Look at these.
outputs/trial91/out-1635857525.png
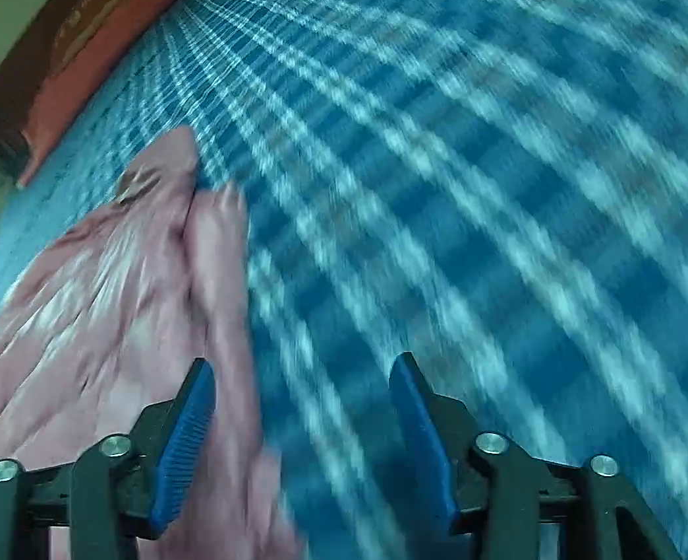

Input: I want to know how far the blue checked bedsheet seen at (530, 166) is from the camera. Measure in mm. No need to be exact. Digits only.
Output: 154
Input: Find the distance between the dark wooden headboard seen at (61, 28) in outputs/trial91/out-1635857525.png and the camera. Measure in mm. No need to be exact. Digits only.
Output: 999
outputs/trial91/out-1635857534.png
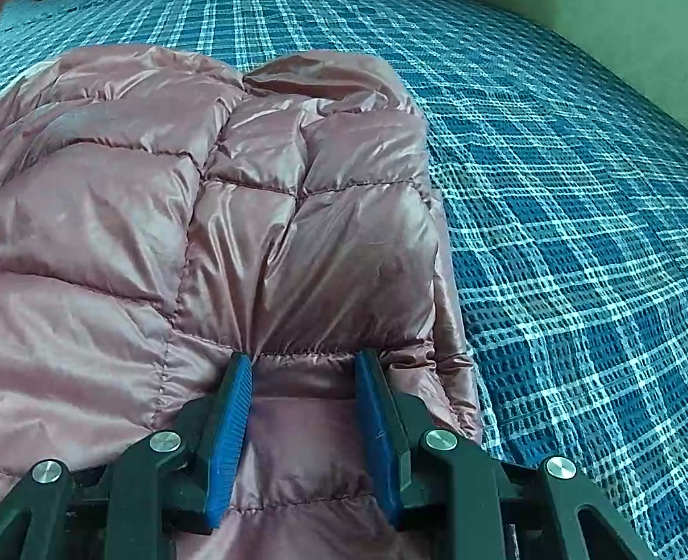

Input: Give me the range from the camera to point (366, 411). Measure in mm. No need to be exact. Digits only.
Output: 95
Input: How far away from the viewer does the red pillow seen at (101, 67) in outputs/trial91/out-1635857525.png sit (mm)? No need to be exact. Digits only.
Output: 1015
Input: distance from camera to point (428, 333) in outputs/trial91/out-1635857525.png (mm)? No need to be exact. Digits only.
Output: 152
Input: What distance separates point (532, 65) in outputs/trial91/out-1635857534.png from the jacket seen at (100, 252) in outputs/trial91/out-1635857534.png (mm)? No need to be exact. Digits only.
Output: 530
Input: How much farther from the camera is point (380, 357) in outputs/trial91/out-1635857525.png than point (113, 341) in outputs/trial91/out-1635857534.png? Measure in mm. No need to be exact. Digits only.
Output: 60
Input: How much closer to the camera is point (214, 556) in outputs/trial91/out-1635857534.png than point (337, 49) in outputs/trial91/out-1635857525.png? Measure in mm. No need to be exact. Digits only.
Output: 196
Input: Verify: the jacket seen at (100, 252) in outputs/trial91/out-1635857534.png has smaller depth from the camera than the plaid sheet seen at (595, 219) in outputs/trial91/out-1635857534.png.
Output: Yes.
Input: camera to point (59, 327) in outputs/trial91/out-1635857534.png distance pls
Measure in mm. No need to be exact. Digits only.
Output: 94
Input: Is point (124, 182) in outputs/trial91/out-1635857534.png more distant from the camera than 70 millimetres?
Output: Yes.
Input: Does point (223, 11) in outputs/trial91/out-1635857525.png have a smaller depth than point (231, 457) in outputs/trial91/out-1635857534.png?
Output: No.
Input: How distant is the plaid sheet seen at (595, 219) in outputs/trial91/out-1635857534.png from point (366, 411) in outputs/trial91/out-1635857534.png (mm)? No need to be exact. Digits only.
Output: 221
